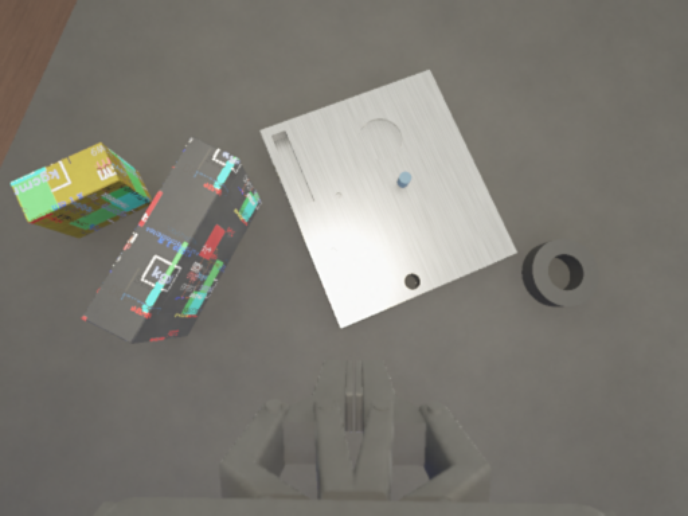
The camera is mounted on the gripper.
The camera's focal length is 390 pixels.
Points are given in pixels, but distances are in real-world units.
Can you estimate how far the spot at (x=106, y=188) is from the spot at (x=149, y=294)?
0.107 metres
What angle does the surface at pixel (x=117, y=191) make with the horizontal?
90°
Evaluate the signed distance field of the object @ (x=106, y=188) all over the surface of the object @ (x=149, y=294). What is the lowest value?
0.050 metres
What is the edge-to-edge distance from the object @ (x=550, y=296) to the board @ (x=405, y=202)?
0.014 metres
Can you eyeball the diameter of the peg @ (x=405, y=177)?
0.011 metres
